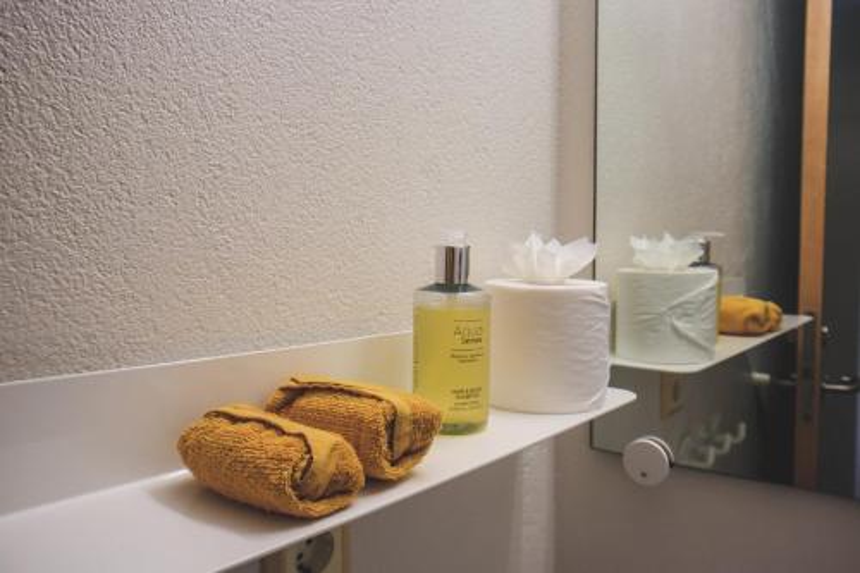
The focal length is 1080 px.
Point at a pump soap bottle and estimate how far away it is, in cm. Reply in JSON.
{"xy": [453, 341], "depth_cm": 87.2}
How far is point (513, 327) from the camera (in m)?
0.934
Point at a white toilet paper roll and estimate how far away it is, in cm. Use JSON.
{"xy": [549, 345], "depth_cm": 92.1}
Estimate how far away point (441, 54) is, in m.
1.011
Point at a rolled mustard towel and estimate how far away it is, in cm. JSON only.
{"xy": [272, 462], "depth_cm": 70.8}
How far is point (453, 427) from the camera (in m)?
0.884
